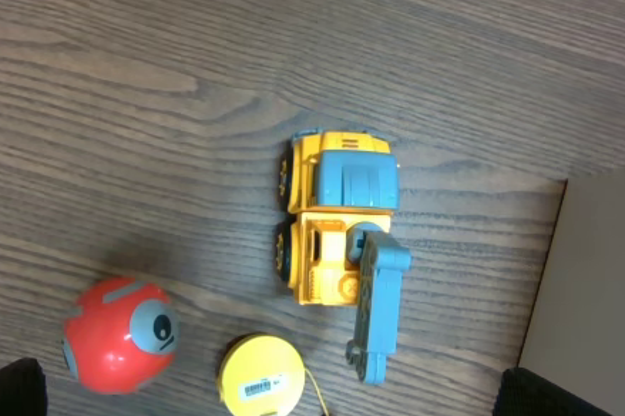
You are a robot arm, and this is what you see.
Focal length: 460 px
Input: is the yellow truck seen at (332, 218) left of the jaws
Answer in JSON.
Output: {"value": false}
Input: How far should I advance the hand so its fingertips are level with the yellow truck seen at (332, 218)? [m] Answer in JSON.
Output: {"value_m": 0.132}
